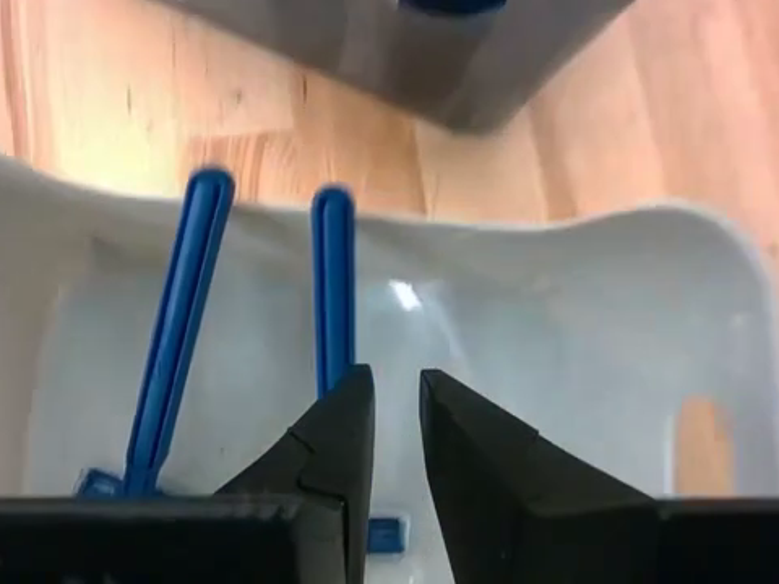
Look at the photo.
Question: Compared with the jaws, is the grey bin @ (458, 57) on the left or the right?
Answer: Right, judging by the image.

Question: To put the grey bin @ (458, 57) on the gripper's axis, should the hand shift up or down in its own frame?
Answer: Move up.

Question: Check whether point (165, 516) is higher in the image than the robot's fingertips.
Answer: No.

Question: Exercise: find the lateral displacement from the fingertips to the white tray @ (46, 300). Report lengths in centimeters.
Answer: About 11.1 cm left, I think.

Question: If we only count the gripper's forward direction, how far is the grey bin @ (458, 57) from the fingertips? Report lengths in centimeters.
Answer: About 6.7 cm.

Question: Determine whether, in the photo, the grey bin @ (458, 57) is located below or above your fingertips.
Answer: In the photo, the grey bin @ (458, 57) is above the fingertips.

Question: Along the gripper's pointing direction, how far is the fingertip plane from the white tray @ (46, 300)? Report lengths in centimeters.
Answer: 6.5 cm along the approach axis.

